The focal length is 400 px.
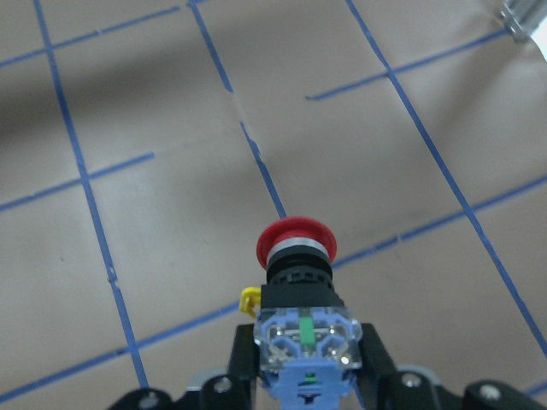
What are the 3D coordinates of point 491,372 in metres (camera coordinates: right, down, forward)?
(0.273, 0.212, 0.498)

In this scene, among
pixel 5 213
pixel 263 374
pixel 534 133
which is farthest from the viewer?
pixel 534 133

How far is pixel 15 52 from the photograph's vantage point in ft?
1.96

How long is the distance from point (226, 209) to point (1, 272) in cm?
30.4

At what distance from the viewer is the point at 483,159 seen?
0.57 metres

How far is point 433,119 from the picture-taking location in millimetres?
582

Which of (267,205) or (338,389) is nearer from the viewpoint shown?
(338,389)

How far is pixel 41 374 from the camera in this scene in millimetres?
489

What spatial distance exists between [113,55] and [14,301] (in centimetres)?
37.2

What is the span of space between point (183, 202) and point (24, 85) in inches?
11.83

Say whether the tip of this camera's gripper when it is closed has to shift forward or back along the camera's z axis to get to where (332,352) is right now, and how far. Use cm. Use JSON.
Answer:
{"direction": "back", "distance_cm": 3.0}

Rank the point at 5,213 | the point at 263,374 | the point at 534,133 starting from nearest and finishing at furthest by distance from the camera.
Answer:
the point at 263,374
the point at 5,213
the point at 534,133

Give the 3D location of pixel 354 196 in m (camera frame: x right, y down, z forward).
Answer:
(0.110, -0.013, 0.551)

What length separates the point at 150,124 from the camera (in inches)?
22.49

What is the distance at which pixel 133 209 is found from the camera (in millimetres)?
541

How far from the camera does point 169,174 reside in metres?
0.55

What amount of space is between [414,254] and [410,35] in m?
0.34

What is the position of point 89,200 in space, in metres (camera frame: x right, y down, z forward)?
(-0.254, -0.007, 0.542)

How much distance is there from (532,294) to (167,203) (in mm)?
504

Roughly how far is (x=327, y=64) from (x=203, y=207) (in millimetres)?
285

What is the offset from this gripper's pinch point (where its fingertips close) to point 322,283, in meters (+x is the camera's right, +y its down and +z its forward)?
(0.009, -0.024, 0.011)

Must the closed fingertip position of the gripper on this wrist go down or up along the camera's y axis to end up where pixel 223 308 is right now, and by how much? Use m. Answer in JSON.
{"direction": "down", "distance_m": 0.076}

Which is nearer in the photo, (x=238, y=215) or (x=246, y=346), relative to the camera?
(x=246, y=346)

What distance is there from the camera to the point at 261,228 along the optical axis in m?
0.54

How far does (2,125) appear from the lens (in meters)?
0.57

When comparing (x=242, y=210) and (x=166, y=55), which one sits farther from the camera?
(x=166, y=55)

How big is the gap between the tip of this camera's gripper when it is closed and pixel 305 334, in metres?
0.03
